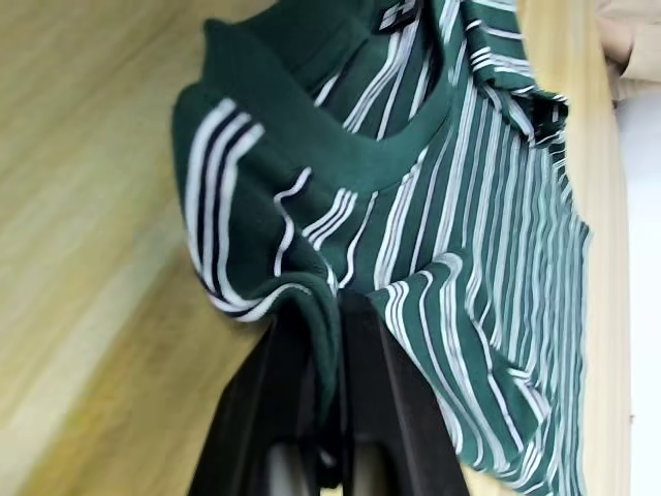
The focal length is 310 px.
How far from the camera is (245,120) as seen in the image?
0.094 meters

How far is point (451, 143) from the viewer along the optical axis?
6.80 inches

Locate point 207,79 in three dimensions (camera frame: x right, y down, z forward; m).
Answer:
(-0.035, -0.053, 0.089)

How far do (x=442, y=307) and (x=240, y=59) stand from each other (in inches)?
5.01

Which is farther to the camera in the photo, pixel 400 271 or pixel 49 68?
pixel 400 271

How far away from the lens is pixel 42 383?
65 mm

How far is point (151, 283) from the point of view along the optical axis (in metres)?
0.080

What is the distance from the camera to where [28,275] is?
0.065 m

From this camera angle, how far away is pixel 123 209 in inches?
3.08

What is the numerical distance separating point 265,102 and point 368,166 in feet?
0.155

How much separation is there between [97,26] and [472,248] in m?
0.184

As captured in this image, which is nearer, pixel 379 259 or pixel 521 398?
pixel 379 259

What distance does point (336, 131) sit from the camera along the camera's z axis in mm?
115

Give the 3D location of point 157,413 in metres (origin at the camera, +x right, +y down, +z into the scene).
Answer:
(-0.044, 0.037, 0.080)

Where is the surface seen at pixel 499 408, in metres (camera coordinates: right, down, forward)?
(0.094, 0.079, 0.175)

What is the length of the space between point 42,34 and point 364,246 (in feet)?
0.353

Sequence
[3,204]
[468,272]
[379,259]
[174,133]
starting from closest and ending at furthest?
[3,204] → [174,133] → [379,259] → [468,272]

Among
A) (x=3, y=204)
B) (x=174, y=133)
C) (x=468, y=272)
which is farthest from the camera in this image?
(x=468, y=272)

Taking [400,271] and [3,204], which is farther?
[400,271]

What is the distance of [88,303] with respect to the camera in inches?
2.83

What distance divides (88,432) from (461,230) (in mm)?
175

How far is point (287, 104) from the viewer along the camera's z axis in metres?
0.103

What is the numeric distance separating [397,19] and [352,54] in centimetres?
4.7
